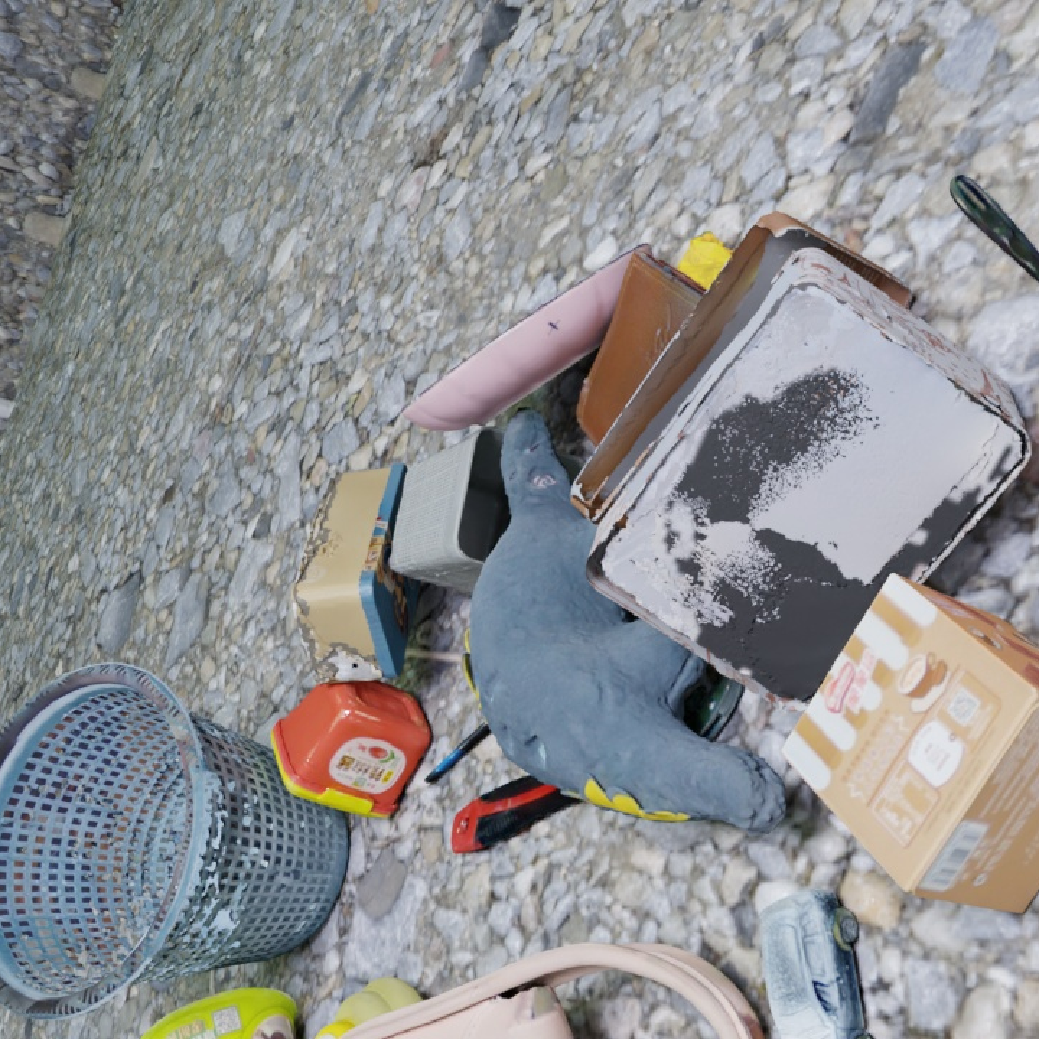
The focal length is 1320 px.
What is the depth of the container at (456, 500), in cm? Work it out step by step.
Edges: (465, 437), (465, 593)
Physical span: about 10.4 cm
Apparent span = 593 - 437 = 156 px
Depth = focal length * physical span / apparent span = 1320 * 10.4 / 156 = 88.0 cm
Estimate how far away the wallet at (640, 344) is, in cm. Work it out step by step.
Edges: (687, 276), (579, 428)
Physical span: about 10.7 cm
Apparent span = sqrt((687 - 579)^2 + (428 - 276)^2) = 186 px
Depth = focal length * physical span / apparent span = 1320 * 10.7 / 186 = 75.9 cm
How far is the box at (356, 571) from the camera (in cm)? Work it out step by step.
Edges: (399, 464), (362, 661)
Physical span: about 14.4 cm
Apparent span = sqrt((399 - 362)^2 + (661 - 464)^2) = 200 px
Depth = focal length * physical span / apparent span = 1320 * 14.4 / 200 = 95.0 cm
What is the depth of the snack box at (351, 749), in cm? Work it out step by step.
Edges: (270, 739), (431, 739)
Physical span: about 11.4 cm
Apparent span = 431 - 270 = 161 px
Depth = focal length * physical span / apparent span = 1320 * 11.4 / 161 = 93.5 cm
